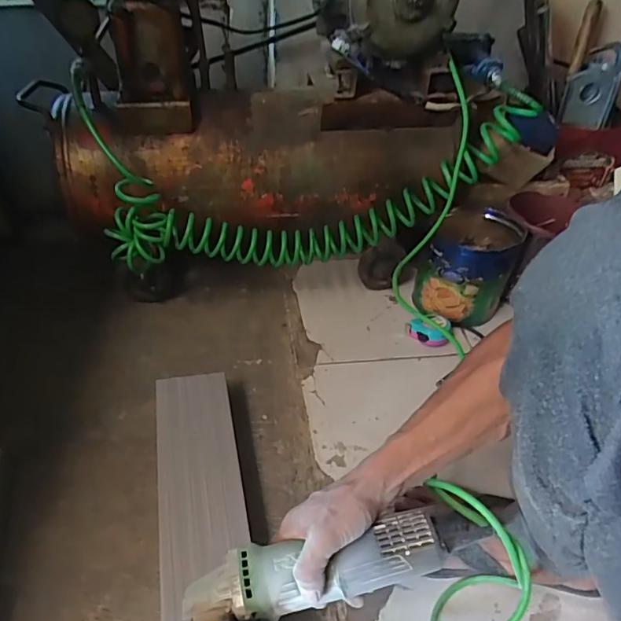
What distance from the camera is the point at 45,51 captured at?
849mm

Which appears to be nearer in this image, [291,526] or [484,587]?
[291,526]

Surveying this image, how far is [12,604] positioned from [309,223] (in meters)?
0.672

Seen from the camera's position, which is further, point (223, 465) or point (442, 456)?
point (223, 465)

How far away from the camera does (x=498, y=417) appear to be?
1.455 ft

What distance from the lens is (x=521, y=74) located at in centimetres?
116.9

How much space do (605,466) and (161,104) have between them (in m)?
0.713

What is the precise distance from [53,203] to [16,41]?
272mm

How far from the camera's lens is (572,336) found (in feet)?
0.875

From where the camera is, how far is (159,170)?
76.5 centimetres

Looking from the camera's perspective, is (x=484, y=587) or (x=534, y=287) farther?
(x=484, y=587)

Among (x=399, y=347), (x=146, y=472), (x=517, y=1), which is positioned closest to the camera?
(x=146, y=472)

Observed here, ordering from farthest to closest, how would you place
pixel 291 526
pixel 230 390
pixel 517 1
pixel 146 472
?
pixel 517 1 > pixel 230 390 > pixel 146 472 > pixel 291 526

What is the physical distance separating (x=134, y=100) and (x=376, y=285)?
50.2cm

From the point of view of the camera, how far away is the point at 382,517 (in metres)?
0.439

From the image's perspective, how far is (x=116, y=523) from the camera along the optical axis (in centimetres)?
56.1

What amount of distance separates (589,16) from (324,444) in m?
1.003

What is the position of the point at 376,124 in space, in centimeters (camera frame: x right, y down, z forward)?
(9.8, -27.9, 80.3)

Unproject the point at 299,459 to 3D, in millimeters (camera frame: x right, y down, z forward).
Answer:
(-18, 210, 661)

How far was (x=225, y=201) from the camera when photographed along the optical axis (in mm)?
803

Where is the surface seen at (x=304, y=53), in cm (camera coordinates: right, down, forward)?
(-1.5, -42.7, 89.0)

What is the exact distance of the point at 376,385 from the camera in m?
0.764

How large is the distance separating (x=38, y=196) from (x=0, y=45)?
0.249 meters
